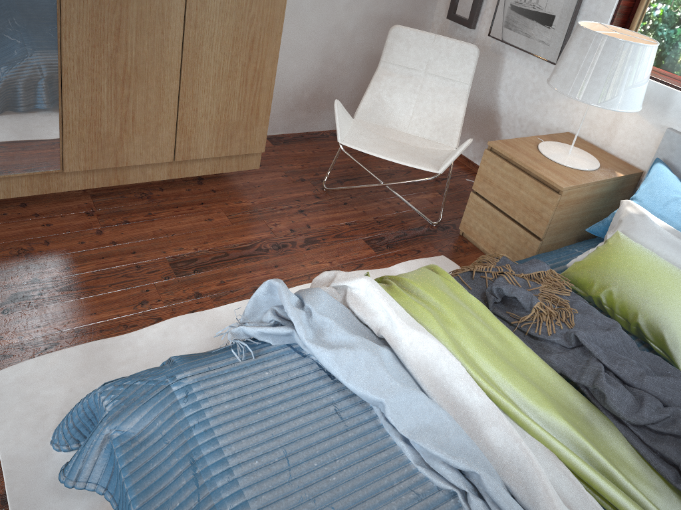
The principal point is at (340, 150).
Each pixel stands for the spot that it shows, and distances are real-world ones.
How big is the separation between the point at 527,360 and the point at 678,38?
6.01ft

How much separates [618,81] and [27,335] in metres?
2.32

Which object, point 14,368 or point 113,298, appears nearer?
point 14,368

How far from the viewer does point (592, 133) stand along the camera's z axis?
2.91 meters

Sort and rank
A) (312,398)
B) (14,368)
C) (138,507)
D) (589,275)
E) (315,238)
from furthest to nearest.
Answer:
(315,238) → (589,275) → (14,368) → (312,398) → (138,507)

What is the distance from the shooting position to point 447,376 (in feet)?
4.95

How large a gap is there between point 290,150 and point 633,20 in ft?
6.22

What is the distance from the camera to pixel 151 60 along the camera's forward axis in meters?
2.26

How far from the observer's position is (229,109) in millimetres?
2555

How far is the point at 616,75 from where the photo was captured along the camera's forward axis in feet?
7.61

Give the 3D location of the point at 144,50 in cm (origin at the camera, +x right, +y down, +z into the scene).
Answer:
(-75, -38, 223)

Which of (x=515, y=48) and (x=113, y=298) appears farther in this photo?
(x=515, y=48)

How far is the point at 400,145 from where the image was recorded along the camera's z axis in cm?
304

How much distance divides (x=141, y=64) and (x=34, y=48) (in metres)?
0.37

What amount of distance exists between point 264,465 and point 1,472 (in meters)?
0.70

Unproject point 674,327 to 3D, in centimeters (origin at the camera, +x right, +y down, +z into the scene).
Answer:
(104, 55, 181)

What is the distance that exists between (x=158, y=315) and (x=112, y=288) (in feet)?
0.72

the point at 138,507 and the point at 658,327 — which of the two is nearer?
the point at 138,507

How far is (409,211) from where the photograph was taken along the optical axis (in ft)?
9.78

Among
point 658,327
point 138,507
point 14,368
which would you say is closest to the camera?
point 138,507

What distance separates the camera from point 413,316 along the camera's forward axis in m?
1.65

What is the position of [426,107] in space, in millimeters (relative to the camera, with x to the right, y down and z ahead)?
(471, -230, 3176)

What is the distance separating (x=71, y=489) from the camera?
4.65 ft
